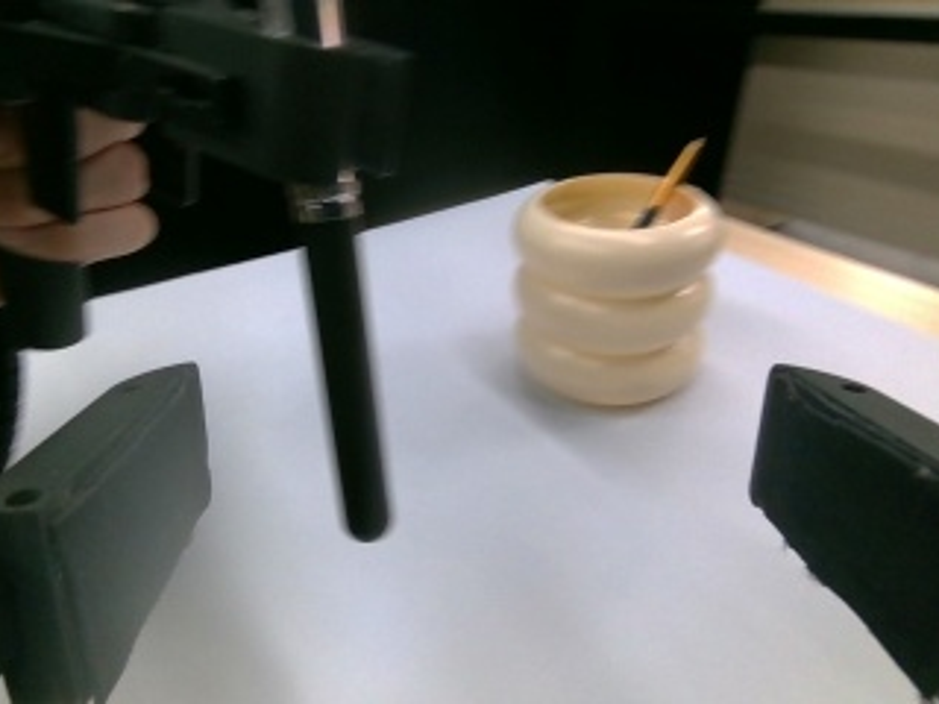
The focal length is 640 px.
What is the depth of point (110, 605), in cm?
6.8
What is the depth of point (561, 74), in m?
1.045
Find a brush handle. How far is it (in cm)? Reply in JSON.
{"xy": [344, 385], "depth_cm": 13.1}
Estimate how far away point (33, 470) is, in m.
0.065
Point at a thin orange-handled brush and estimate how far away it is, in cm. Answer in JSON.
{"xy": [676, 177], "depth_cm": 32.8}
